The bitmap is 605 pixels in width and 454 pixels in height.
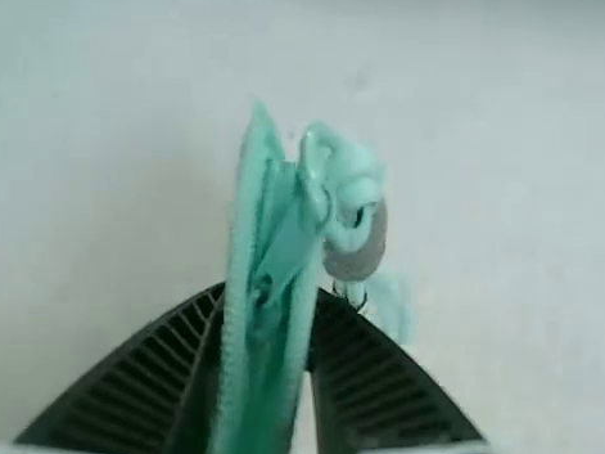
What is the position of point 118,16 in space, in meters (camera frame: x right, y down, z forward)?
(-0.145, -0.167, 0.449)

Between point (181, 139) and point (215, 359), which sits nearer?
point (215, 359)

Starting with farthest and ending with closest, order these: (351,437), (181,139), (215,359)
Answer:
(181,139)
(215,359)
(351,437)

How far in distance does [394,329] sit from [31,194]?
256 millimetres

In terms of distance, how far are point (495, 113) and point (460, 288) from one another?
4.68 inches

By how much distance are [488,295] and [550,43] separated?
180 millimetres

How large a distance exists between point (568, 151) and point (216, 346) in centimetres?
30.3

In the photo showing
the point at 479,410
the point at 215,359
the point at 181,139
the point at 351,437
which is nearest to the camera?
the point at 351,437

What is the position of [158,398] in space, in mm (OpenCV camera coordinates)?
(-23, 28, 95)

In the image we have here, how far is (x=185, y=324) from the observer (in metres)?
0.118

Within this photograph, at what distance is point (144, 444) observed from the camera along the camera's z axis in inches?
3.32

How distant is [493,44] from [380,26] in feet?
0.256

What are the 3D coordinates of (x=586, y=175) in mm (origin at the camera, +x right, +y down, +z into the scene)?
(167, -31, 347)

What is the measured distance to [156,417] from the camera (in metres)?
0.090

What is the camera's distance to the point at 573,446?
0.294 meters

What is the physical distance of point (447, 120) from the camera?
0.373 metres

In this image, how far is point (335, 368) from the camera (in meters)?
0.106

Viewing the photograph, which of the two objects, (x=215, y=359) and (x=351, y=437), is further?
(x=215, y=359)

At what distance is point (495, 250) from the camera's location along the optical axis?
336mm

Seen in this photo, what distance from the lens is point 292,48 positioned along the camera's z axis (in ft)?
1.352

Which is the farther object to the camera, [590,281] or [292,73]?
[292,73]

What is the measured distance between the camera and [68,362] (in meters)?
0.337

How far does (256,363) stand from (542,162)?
0.284 meters
